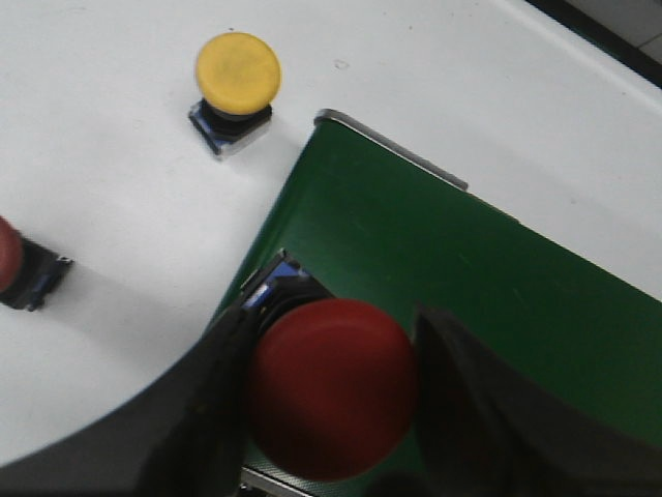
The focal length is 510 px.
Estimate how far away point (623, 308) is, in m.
0.258
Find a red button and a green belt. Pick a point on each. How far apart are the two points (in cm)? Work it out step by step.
Red button: pixel (332, 399), depth ≈ 10.4 cm
Green belt: pixel (465, 280), depth ≈ 24.1 cm
Difference across the image ≈ 6.4 cm
Depth difference = 24.1 − 10.4 = 13.7 cm
Distance = √(difference across the image² + depth difference²) = √(6.4² + 13.7²) = 15.1 cm
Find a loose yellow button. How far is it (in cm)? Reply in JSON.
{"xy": [237, 78], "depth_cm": 22.7}
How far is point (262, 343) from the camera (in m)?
0.109
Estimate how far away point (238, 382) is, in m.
0.103
